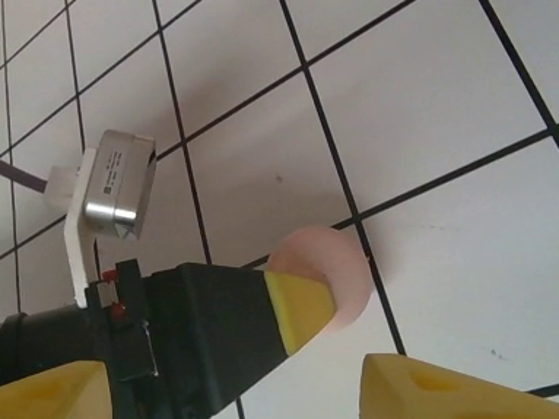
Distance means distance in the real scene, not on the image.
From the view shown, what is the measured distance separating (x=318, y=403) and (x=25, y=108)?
0.381m

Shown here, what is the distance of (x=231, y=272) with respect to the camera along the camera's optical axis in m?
0.232

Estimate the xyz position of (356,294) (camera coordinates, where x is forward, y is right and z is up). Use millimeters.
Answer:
(271, 35, -38)

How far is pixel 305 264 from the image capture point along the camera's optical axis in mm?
270

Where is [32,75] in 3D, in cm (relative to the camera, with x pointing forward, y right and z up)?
(51.4, -23.2, 12.6)

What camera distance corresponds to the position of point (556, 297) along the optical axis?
0.826 feet

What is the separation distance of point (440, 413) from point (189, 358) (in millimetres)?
160

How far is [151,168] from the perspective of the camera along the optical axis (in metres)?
0.254

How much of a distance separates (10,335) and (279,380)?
0.147 m

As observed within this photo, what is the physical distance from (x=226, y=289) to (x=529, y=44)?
18.1cm

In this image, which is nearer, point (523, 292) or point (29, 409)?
point (29, 409)

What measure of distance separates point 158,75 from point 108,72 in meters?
0.060

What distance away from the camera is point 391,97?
1.013 feet

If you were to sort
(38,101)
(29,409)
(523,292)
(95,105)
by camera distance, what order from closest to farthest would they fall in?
(29,409), (523,292), (95,105), (38,101)

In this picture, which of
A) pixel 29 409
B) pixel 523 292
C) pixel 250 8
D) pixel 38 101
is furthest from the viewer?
pixel 38 101

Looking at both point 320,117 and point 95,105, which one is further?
point 95,105

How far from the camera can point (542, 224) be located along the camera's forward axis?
0.260m

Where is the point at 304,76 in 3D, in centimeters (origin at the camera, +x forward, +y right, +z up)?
(34.2, 1.4, 7.9)

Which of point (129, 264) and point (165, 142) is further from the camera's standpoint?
point (165, 142)

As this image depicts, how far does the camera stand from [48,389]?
7.7 cm

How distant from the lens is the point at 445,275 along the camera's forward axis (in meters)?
0.278

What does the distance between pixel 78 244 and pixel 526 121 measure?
205mm

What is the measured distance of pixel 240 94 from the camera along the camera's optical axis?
368mm
